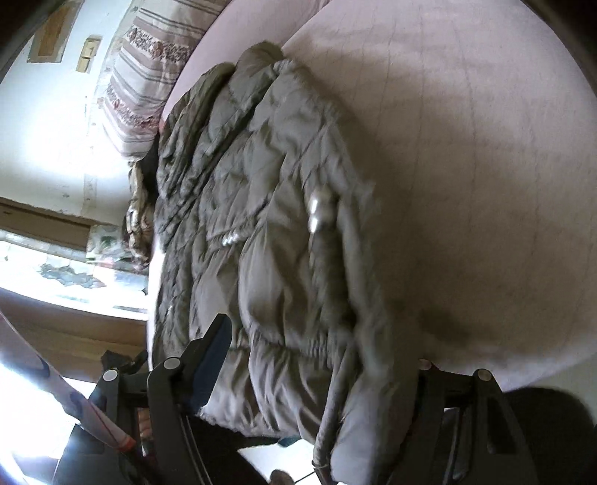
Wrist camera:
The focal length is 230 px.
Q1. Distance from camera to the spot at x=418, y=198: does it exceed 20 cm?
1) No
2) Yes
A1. 1

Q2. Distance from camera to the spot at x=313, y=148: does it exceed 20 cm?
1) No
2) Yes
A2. 1

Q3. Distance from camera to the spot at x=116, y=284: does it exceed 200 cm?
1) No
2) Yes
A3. 1

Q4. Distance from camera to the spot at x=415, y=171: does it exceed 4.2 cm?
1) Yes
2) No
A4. 1

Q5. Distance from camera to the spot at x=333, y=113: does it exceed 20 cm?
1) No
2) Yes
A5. 1

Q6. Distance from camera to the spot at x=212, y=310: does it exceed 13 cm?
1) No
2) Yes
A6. 2

